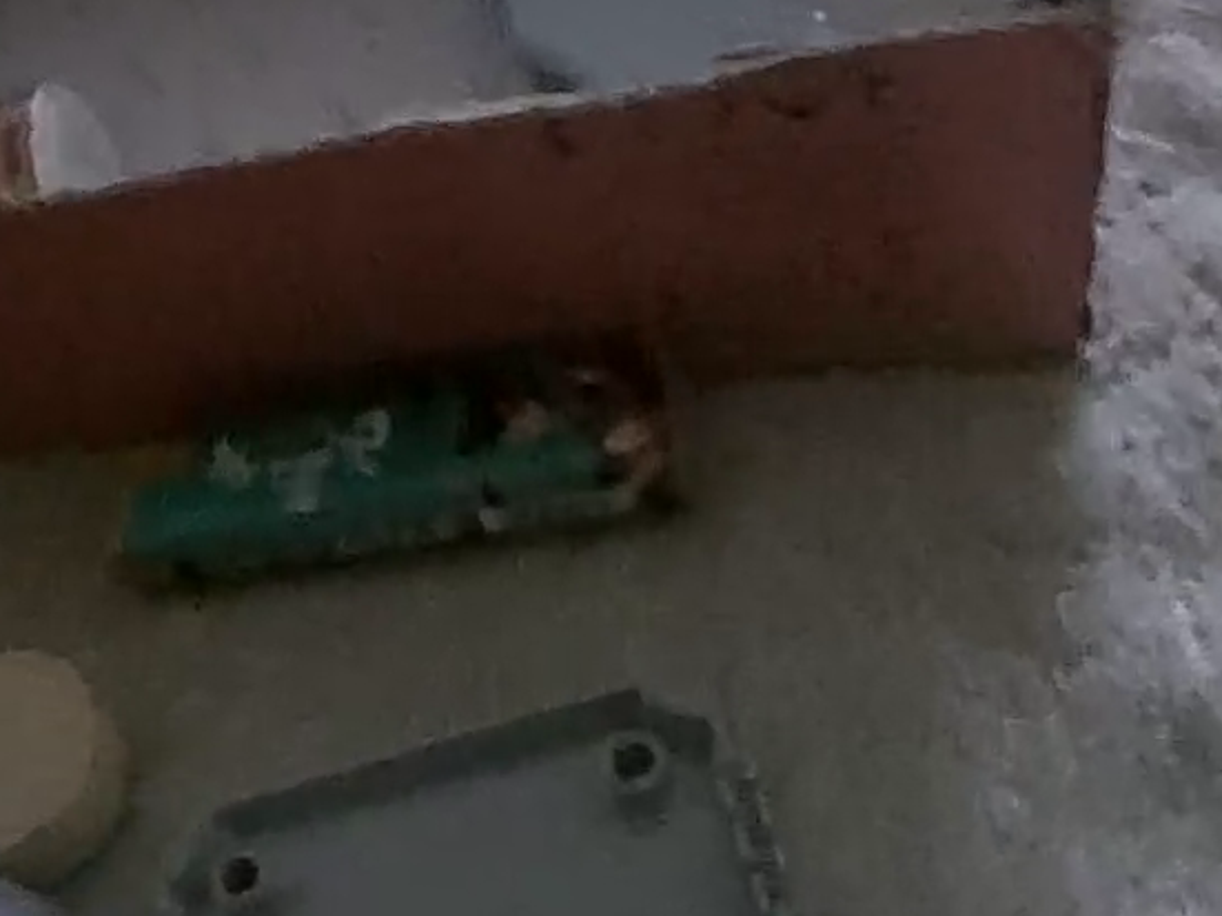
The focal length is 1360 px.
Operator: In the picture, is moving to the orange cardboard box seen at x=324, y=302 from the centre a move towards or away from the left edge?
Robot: Towards.
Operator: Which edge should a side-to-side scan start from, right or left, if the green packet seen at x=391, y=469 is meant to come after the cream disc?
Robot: Left.
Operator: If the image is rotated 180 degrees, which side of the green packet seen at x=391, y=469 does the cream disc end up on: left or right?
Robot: Right.
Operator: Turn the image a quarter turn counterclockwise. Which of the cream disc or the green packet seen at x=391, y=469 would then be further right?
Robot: The cream disc.
